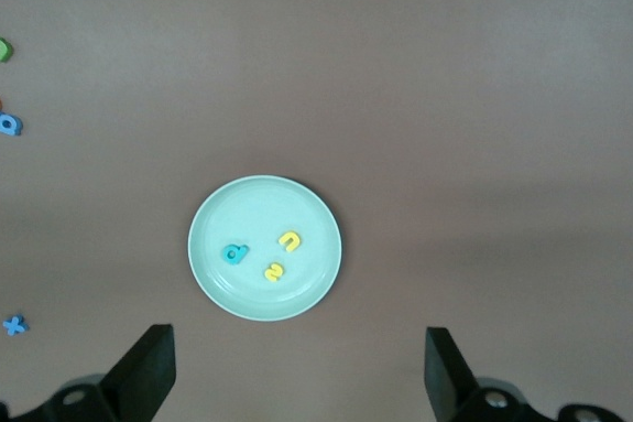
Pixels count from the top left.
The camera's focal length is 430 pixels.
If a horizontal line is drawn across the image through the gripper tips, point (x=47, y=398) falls below it.
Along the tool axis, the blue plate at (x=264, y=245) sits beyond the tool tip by 40.3 cm.
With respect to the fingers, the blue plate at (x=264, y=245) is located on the left.
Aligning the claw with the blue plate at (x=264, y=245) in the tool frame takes 7.5 cm left and 7.3 cm down.
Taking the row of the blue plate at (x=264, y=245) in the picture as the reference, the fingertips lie below it.
